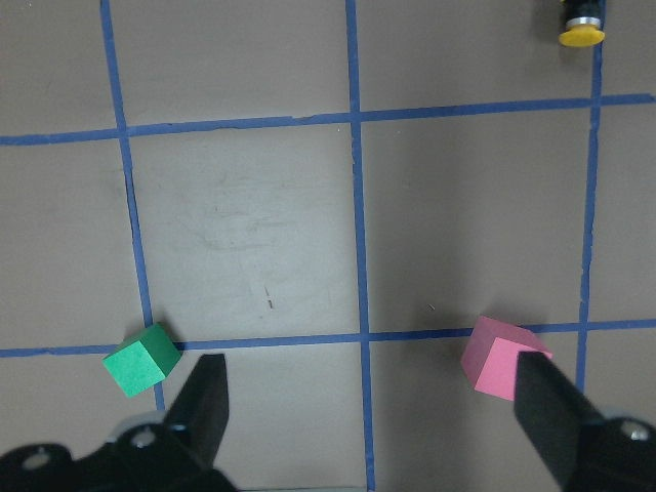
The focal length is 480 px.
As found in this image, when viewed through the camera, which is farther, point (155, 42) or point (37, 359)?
point (37, 359)

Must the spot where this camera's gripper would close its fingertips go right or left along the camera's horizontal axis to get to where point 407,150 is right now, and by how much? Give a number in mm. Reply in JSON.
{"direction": "right", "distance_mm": 61}

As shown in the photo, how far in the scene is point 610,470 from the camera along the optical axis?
0.272 feet

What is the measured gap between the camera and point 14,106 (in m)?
0.486

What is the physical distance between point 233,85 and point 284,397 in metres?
0.344

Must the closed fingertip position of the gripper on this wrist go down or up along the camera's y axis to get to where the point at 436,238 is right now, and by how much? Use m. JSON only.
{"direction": "up", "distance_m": 0.045}

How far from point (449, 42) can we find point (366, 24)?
0.083m

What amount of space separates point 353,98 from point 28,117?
33.2cm

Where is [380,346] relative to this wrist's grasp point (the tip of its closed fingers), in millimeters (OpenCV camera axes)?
(38, 75, 375)

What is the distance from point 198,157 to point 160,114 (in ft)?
0.184

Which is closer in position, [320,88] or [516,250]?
[320,88]

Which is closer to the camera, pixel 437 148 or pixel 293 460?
pixel 437 148

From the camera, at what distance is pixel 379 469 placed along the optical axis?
567mm

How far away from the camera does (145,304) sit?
0.529 meters

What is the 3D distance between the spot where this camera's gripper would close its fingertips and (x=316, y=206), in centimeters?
35.4

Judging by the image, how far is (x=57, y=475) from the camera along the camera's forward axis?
3.55 inches

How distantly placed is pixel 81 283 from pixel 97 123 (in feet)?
0.570

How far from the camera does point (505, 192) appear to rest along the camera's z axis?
0.496 meters

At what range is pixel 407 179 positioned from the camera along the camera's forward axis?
495 millimetres

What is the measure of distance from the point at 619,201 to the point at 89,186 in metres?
0.553

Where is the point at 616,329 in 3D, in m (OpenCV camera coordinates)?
(0.308, 0.094, 0.526)

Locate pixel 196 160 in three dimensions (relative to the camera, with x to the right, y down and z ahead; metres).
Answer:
(-0.144, -0.087, 0.495)

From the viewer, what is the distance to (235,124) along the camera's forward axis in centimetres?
48.6

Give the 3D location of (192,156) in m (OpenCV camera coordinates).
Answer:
(-0.148, -0.091, 0.494)

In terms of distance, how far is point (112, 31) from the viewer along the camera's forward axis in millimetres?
470
